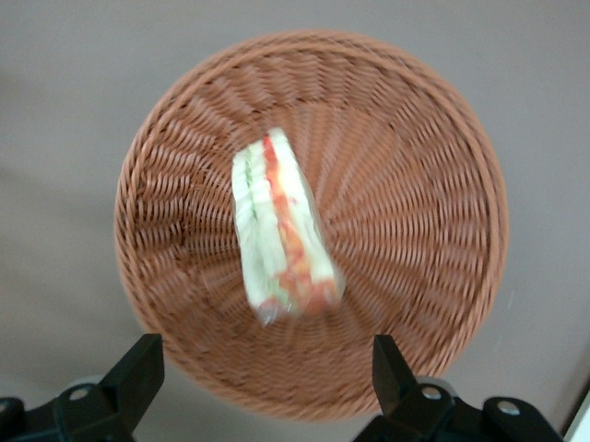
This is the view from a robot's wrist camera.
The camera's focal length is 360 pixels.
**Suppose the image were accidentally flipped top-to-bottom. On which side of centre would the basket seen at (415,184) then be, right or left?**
Right.

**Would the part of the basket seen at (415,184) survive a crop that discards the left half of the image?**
Yes.

